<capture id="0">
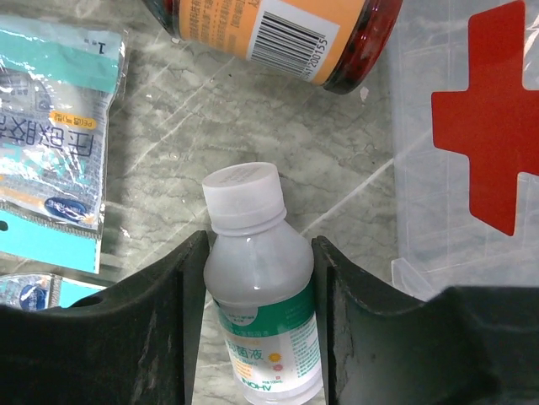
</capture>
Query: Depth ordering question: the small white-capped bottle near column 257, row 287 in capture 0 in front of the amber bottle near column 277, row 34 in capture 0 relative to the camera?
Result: No
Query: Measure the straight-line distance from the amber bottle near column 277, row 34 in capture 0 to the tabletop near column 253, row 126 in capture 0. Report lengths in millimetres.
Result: 51 mm
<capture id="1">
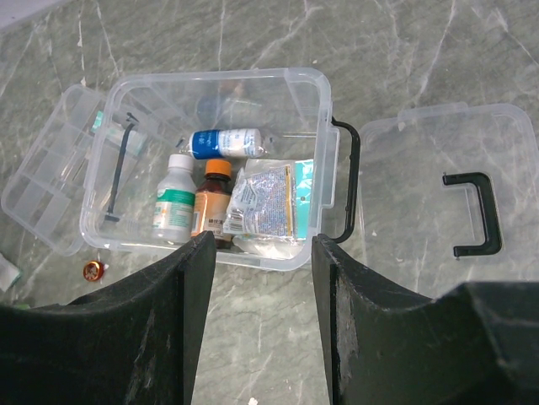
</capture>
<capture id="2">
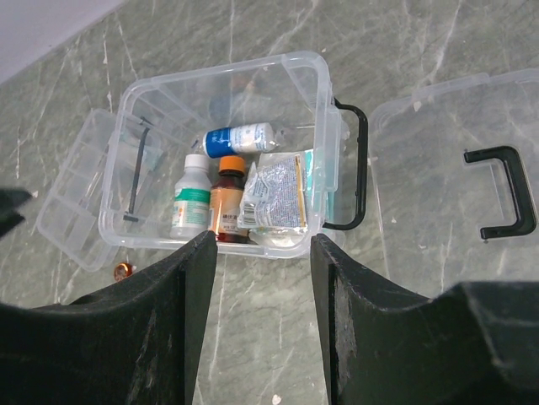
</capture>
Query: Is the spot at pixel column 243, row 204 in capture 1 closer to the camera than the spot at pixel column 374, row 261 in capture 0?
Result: No
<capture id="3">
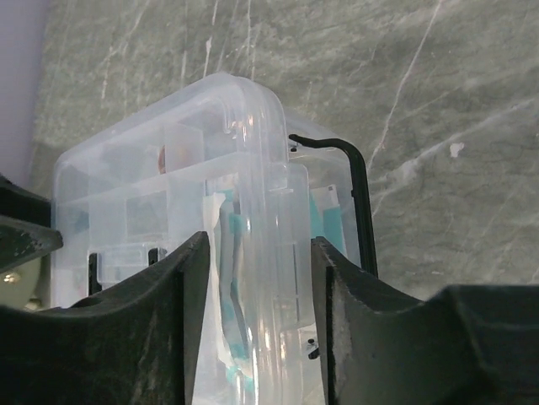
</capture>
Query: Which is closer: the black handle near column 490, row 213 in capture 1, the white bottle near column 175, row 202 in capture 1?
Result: The black handle
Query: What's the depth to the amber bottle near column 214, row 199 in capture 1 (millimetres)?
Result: 353 mm
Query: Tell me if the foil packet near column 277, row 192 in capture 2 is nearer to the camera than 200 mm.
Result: No
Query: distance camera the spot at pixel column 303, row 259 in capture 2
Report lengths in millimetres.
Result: 355 mm
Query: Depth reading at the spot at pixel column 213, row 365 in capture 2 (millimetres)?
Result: 368 mm
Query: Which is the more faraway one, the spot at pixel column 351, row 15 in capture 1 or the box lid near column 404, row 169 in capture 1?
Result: The spot at pixel column 351, row 15 in capture 1
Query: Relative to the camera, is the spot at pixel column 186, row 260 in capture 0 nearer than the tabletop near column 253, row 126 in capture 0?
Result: Yes
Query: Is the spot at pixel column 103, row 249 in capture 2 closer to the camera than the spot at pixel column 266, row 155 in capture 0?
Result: No
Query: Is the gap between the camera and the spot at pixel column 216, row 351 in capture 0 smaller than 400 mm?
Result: Yes
